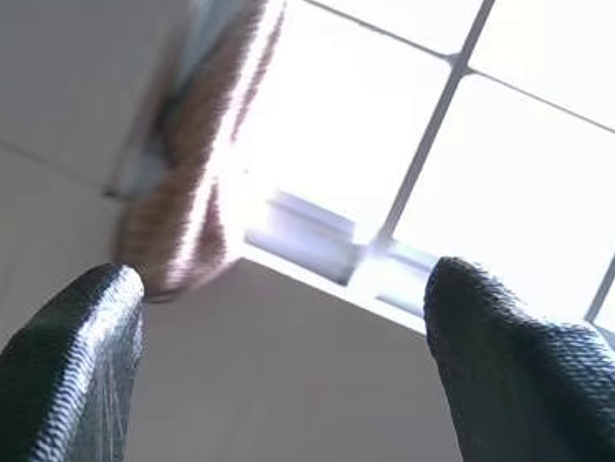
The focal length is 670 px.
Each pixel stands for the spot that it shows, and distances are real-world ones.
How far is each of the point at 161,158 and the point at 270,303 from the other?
4.95 inches

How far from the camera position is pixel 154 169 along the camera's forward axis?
456 millimetres

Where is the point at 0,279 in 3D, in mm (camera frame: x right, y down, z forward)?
(-219, 34, 456)

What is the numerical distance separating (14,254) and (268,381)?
202mm

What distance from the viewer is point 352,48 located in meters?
0.551

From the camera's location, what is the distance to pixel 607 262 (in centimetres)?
54.4

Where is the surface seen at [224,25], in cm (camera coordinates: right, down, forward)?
(-6.0, -14.6, 47.3)

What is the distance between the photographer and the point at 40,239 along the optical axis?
17.90 inches

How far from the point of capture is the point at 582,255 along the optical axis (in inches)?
22.58

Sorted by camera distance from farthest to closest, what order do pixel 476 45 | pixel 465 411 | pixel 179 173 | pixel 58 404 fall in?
pixel 476 45 > pixel 179 173 > pixel 465 411 > pixel 58 404

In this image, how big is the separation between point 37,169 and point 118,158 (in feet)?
0.194

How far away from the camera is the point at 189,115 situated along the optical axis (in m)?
0.444

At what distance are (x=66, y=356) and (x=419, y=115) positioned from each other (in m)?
0.509

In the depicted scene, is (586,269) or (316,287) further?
(586,269)

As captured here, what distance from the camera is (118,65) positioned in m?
0.450

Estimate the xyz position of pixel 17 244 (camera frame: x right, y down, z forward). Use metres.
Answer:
(-0.206, 0.009, 0.455)

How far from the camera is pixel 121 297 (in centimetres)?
9.1

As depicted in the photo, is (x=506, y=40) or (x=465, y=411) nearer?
(x=465, y=411)

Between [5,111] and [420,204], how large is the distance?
0.328m

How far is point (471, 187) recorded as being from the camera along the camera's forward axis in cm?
56.6

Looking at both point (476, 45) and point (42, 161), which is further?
point (476, 45)

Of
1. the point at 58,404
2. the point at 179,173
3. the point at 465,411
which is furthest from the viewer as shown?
the point at 179,173

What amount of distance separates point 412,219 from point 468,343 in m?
0.476
